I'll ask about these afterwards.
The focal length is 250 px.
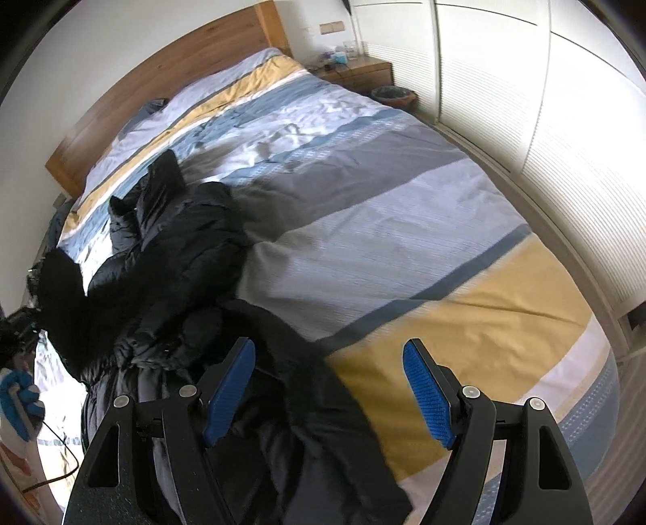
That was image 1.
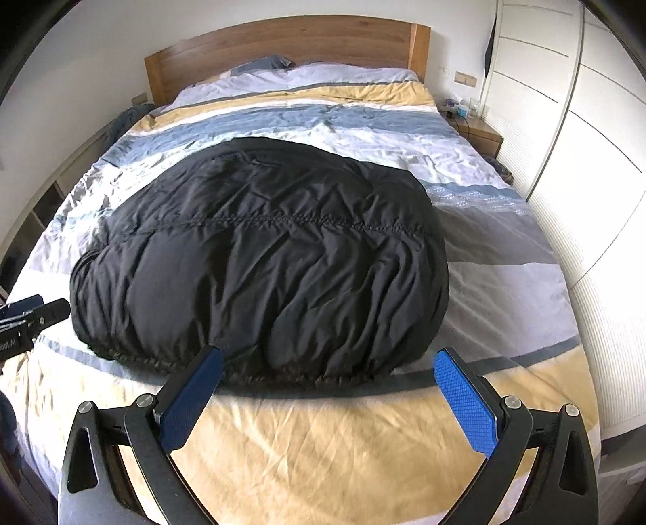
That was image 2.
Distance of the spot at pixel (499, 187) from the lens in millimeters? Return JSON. {"estimate_mm": 537}
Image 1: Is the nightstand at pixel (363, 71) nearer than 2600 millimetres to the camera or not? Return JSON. {"estimate": true}
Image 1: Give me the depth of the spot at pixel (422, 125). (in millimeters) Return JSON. {"estimate_mm": 472}
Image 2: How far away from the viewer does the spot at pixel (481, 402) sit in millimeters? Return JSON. {"estimate_mm": 65}
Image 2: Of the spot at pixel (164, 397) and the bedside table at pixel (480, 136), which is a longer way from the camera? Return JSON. {"estimate": "bedside table at pixel (480, 136)"}
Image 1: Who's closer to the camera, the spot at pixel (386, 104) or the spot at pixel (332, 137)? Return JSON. {"estimate": "spot at pixel (332, 137)"}
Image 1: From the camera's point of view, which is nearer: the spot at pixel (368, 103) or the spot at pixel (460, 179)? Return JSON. {"estimate": "spot at pixel (460, 179)"}
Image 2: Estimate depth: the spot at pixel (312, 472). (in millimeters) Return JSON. {"estimate_mm": 213}
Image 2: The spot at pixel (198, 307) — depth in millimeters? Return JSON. {"estimate_mm": 204}
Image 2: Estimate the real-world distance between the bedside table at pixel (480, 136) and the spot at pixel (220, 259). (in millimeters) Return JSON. {"estimate_mm": 1582}
